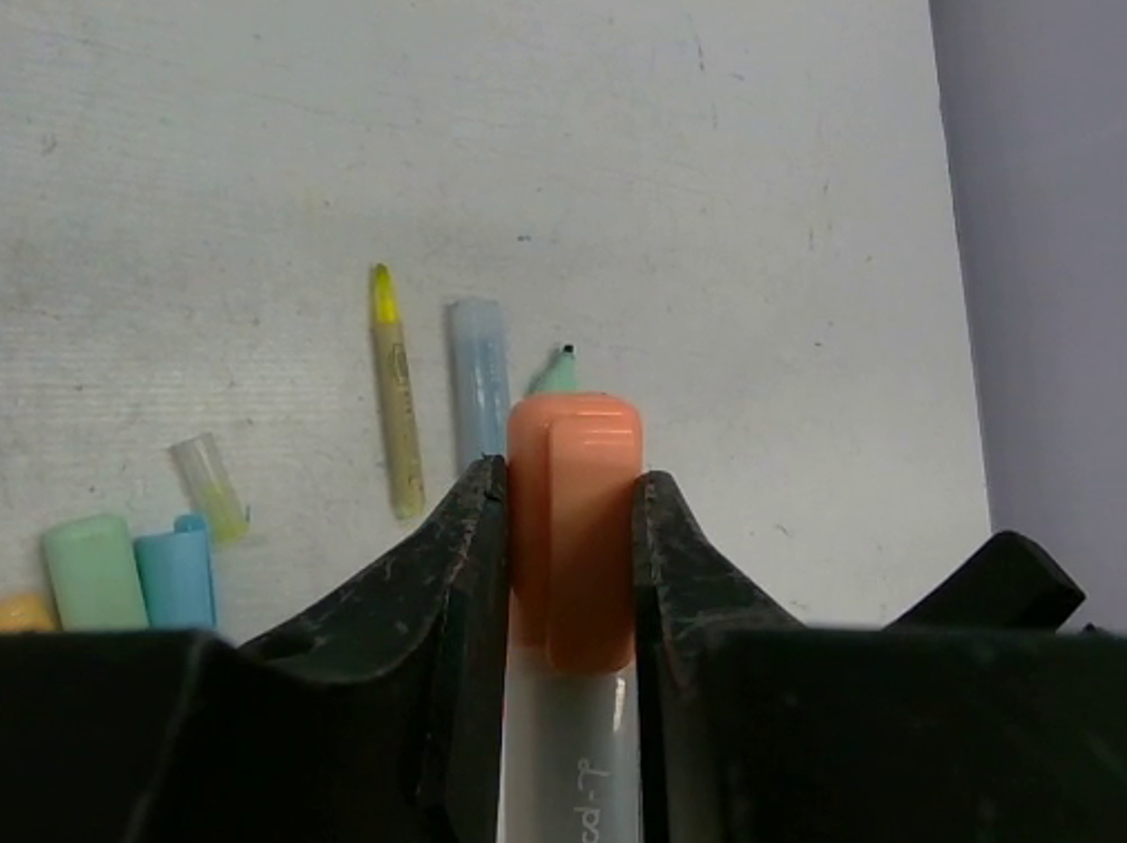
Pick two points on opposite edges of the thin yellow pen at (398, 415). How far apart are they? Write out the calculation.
Physical size ~ 10.6 cm
Edge pixels: (382, 265), (410, 518)
Apparent size = sqrt((410 - 382)**2 + (518 - 265)**2) = 255 px
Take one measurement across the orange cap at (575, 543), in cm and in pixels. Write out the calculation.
Physical size ~ 4.5 cm
Edge pixels: (575, 393), (575, 672)
Apparent size = 672 - 393 = 279 px
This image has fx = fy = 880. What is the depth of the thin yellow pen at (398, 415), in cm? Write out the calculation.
Distance = focal length * physical size / apparent size = 880 * 10.6 / 255 = 36.6 cm
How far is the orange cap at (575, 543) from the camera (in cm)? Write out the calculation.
Distance = focal length * physical size / apparent size = 880 * 4.5 / 279 = 14.2 cm
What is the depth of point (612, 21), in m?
0.47
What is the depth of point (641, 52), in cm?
48.6
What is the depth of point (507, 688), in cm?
14.5
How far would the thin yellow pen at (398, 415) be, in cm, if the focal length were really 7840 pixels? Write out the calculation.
Distance = focal length * physical size / apparent size = 7840 * 10.6 / 255 = 325.9 cm
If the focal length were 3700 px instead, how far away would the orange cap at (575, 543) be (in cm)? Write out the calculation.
Distance = focal length * physical size / apparent size = 3700 * 4.5 / 279 = 59.7 cm
